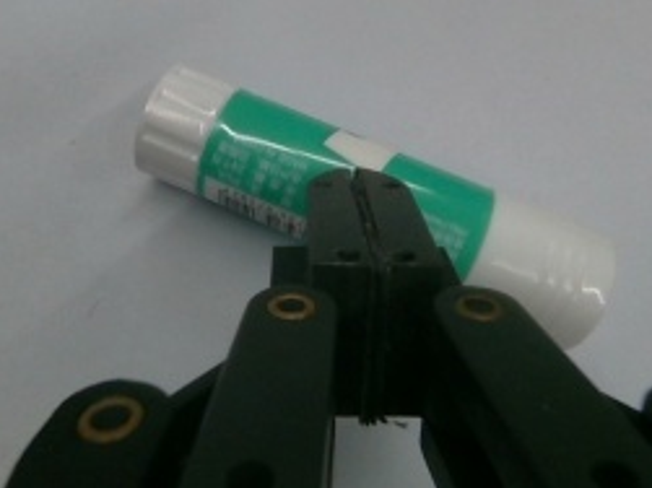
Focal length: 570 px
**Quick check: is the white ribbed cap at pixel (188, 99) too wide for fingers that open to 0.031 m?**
No.

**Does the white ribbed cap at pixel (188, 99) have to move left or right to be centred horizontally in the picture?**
Right.

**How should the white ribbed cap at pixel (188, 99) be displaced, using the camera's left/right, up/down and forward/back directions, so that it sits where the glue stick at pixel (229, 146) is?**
Right: 0.009 m, down: 0.010 m and back: 0.002 m.

